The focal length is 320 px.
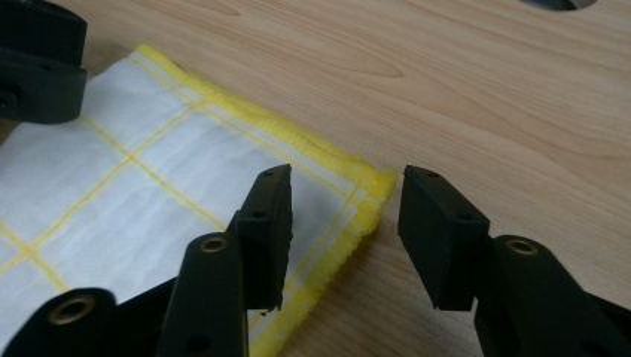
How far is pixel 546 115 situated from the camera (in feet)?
0.45

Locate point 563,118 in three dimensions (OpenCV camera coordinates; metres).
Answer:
(0.106, -0.026, 0.136)

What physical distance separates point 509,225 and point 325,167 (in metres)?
0.07

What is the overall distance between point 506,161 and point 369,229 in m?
0.06

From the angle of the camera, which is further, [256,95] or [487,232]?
[256,95]

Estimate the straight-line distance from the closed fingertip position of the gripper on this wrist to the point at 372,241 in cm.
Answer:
2.1

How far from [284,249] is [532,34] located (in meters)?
0.17

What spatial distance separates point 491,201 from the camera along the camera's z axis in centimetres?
12.1

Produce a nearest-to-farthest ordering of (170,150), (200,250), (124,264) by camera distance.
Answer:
(200,250)
(124,264)
(170,150)

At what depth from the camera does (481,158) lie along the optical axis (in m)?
0.13

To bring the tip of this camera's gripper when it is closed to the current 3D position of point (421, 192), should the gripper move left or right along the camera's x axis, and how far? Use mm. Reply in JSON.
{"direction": "right", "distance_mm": 18}

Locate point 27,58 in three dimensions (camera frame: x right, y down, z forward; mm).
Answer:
(-105, -44, 118)

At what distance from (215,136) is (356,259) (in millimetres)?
76

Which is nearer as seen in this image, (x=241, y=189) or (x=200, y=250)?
(x=200, y=250)

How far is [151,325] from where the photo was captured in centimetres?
6.1

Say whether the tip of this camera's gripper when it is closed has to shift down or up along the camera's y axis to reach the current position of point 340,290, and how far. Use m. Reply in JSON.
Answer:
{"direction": "down", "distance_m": 0.032}

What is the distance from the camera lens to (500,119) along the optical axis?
13.8 centimetres

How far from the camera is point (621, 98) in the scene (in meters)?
0.14

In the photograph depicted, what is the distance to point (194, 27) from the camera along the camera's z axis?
0.18 m

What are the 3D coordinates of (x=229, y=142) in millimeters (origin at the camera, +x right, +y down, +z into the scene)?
(-35, -15, 133)

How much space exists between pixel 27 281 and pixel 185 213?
0.182 ft

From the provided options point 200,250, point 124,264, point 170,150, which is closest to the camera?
point 200,250

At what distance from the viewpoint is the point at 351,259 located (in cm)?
11.4

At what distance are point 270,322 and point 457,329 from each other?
0.06 metres

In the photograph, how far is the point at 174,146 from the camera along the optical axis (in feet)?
0.44

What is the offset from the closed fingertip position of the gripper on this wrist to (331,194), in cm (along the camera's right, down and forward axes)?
(-0.3, -0.1, 0.9)

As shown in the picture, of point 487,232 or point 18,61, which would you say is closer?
point 487,232
